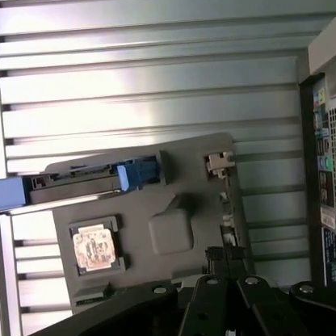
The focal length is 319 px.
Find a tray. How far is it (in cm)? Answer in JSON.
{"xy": [165, 232], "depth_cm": 22.8}
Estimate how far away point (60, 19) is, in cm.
36.6
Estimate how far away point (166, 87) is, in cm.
36.9
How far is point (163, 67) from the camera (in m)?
0.37
